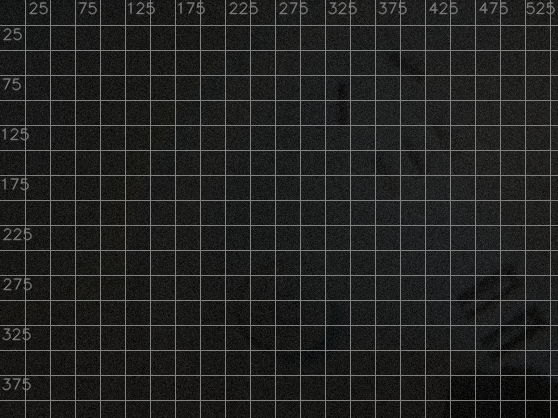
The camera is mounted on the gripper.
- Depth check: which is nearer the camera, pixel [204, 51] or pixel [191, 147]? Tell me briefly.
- pixel [191, 147]
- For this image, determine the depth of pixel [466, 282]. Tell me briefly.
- 12.2 cm or so.
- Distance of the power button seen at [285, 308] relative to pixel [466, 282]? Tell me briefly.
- Close to 3.2 cm.
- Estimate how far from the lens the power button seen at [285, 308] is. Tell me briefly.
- The depth is 11.3 cm.
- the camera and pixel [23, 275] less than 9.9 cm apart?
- no
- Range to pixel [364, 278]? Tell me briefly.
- Roughly 11.8 cm.
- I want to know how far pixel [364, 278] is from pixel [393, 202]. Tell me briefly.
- Best guess: 1.3 cm.
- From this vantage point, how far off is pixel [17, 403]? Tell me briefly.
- Approximately 13.1 cm.
